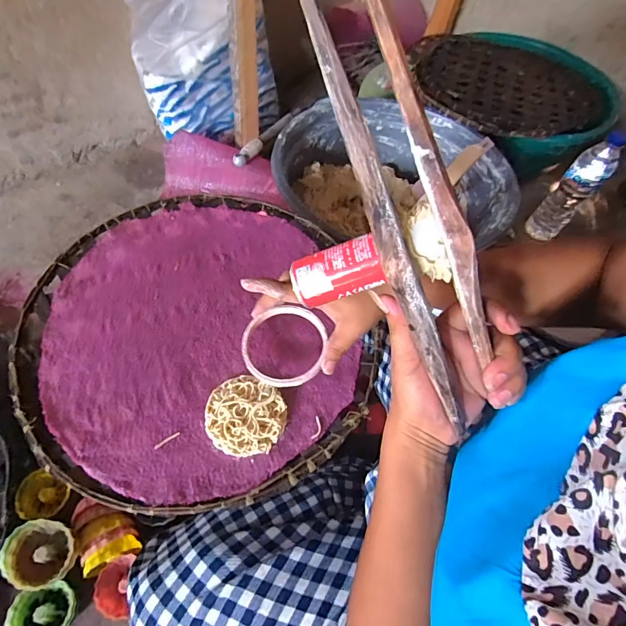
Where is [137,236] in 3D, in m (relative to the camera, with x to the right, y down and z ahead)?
(-0.224, -0.097, 0.503)

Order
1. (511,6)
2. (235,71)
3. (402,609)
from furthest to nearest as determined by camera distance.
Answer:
(511,6) > (235,71) > (402,609)

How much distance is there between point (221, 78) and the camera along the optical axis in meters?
0.84

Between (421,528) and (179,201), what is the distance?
476mm

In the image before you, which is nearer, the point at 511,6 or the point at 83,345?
the point at 83,345

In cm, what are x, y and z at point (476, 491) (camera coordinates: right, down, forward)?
(11.1, 12.1, 27.0)

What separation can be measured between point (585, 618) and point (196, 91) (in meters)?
0.94

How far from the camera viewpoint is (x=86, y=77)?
80.3cm

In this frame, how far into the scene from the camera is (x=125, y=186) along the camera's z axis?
890mm

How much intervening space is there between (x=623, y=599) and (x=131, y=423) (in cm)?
36.2

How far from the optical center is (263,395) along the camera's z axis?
0.39m

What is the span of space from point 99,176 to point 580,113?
100.1 cm

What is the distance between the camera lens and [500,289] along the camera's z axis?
1.224 feet

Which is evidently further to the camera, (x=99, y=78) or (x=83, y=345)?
(x=99, y=78)

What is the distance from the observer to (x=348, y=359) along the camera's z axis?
428 mm

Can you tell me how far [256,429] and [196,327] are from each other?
0.454 ft

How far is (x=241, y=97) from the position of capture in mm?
775

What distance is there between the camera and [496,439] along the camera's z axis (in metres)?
0.29

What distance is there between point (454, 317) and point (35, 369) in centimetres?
39.3

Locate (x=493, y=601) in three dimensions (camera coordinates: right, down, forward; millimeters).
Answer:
(95, 151, 208)

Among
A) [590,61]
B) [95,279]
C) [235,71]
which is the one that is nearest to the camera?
[95,279]

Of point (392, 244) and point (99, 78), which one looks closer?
point (392, 244)

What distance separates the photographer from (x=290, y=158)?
0.78 metres
